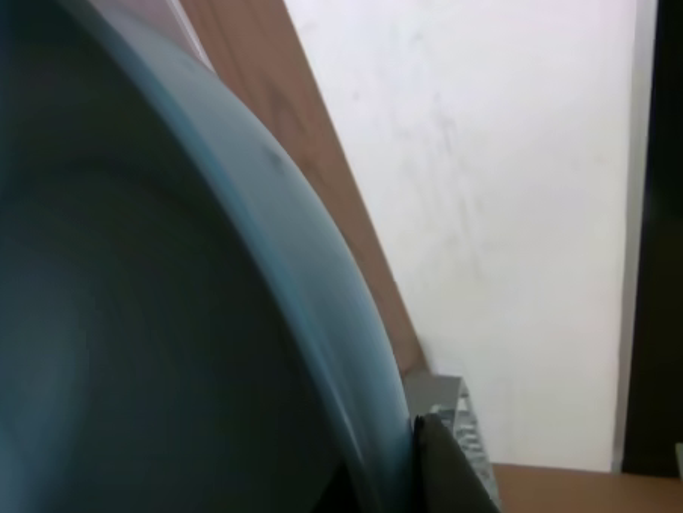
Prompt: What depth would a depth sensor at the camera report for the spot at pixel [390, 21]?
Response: 20.6 inches

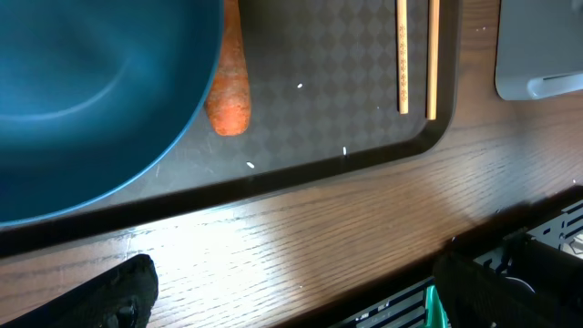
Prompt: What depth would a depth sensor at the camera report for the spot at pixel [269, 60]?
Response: 8.2 inches

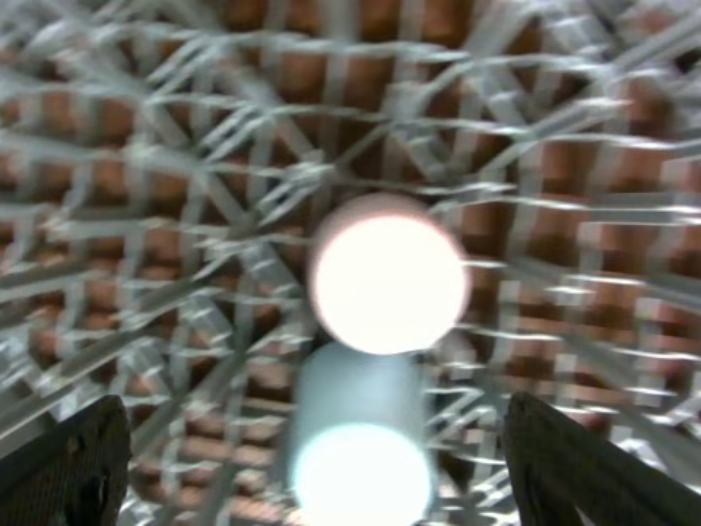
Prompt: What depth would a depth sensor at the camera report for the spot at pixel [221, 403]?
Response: 11.9 inches

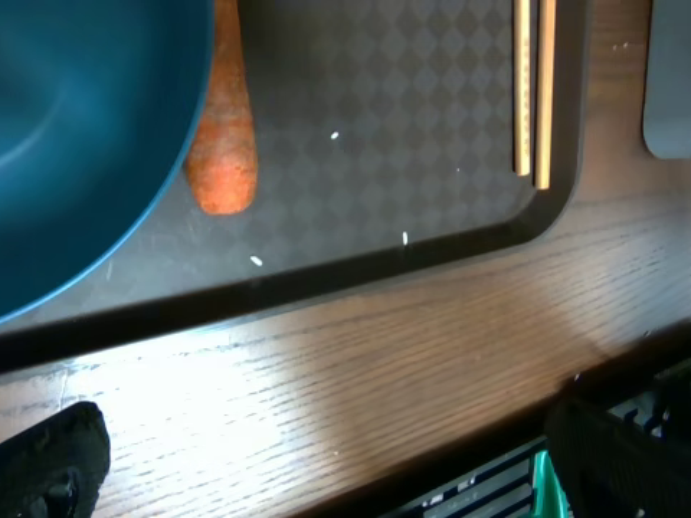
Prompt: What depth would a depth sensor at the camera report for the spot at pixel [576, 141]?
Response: 10.7 inches

